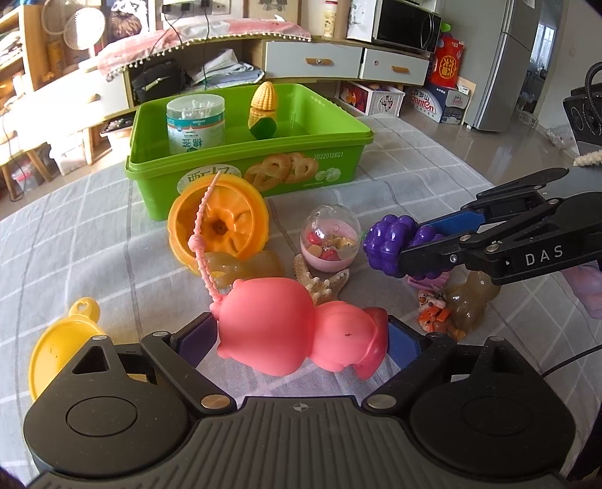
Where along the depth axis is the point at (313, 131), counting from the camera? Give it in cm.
Maybe 39.2cm.
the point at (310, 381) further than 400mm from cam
No.
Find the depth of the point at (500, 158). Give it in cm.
It's 133.6cm away.
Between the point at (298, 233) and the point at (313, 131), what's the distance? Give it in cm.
That's roughly 21.3cm.
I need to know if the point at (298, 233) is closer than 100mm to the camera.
No.
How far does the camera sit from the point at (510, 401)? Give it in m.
I'd say 0.049m.
